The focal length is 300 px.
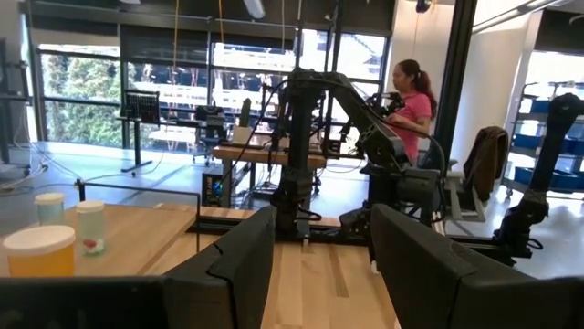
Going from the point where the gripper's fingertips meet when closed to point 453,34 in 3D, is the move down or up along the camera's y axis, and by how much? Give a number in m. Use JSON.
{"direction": "up", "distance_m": 0.322}

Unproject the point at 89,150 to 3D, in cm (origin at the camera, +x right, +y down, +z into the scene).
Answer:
(-286.3, -23.6, 408.4)

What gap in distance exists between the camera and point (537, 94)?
3.834 metres

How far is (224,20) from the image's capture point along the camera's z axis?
153.22 inches

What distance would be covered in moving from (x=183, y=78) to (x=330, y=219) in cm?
374.2

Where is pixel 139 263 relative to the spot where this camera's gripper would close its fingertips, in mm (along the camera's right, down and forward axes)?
(-189, 91, 227)

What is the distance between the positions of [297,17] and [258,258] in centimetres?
428.5

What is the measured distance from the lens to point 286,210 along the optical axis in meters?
0.742

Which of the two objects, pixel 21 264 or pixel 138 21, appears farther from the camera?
pixel 138 21

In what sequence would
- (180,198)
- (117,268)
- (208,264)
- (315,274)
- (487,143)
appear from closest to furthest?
(208,264) < (117,268) < (315,274) < (487,143) < (180,198)

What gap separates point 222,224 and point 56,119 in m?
4.565

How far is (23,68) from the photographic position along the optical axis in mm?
3432

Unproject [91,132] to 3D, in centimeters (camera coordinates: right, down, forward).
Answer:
(-282.3, -48.8, 406.3)

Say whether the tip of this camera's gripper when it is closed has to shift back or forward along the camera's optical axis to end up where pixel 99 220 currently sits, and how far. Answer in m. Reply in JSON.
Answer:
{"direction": "forward", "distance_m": 0.232}

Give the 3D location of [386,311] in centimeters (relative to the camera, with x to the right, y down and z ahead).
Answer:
(16.1, 25.3, 51.7)

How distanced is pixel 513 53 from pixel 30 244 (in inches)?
192.83

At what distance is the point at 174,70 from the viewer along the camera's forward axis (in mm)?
3964

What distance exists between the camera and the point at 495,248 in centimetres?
77.7

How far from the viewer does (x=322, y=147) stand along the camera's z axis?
236.5 centimetres

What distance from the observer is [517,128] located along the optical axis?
150.18 inches

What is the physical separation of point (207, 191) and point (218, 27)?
246.0cm

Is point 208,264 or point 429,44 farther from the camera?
point 429,44

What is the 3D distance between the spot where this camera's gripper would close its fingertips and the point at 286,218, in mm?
648

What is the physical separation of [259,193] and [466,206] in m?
1.841

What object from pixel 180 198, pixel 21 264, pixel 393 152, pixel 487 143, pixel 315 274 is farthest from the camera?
pixel 180 198

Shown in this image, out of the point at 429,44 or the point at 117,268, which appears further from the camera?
the point at 429,44

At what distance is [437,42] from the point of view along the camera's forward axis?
3.854 metres
